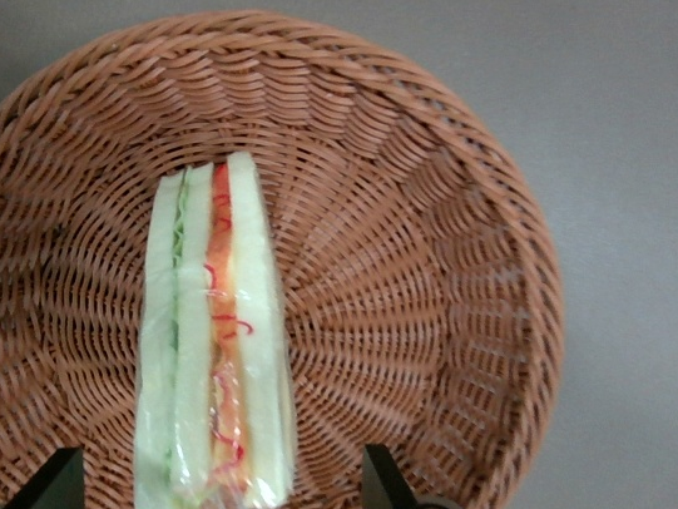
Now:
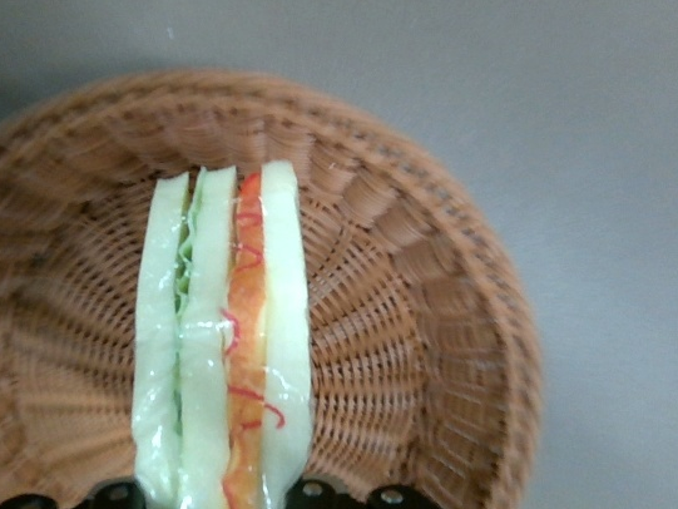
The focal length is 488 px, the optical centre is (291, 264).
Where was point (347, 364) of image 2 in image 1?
[368, 295]
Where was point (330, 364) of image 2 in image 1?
[351, 299]
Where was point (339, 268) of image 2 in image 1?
[348, 202]
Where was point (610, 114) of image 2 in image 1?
[603, 18]
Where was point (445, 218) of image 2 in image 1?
[444, 130]
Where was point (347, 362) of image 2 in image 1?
[368, 293]
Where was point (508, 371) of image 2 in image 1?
[526, 276]
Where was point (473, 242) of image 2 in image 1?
[474, 150]
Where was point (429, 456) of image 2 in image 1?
[459, 380]
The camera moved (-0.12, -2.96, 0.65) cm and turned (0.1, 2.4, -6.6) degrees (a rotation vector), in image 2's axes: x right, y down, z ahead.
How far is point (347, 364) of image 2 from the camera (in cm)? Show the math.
Same point in image 1: (368, 295)
Lens distortion: small
Corrected for the turn = (368, 295) rotated by (-0.1, -2.4, 6.6) degrees = (343, 303)
Parallax in y = 303 − 364 = -61 px
Pixels from centre = 303 − 264 = 39 px
Depth = (focal length × move down − pixels from centre × move ahead) / parallax = (488 × (-2.96) − 39 × 0.65) / (-61) = (-1444.48 − 25.35) / (-61) = -1469.83 / (-61) = 24.1 cm
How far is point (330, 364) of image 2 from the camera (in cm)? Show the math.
Same point in image 1: (351, 299)
Lens distortion: small
Corrected for the turn = (351, 299) rotated by (-0.1, -2.4, 6.6) degrees = (326, 305)
Parallax in y = 305 − 364 = -59 px
Pixels from centre = 305 − 264 = 41 px
Depth = (focal length × move down − pixels from centre × move ahead) / parallax = (488 × (-2.96) − 41 × 0.65) / (-59) = (-1444.48 − 26.65) / (-59) = -1471.13 / (-59) = 24.9 cm
